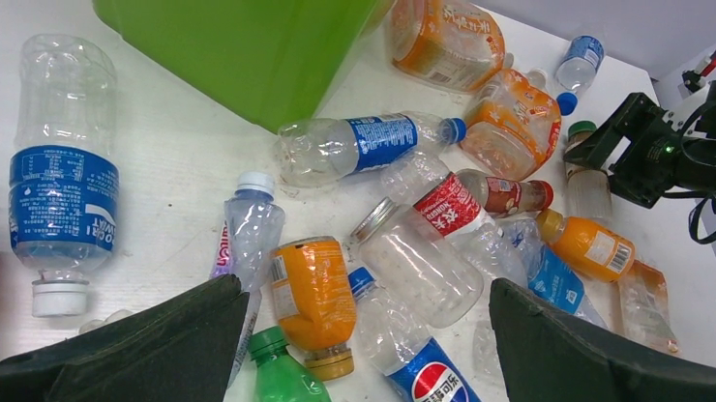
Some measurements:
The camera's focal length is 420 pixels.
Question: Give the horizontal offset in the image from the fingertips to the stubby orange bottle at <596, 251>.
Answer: Right 26.4 centimetres.

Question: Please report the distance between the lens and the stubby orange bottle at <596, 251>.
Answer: Approximately 50.1 centimetres.

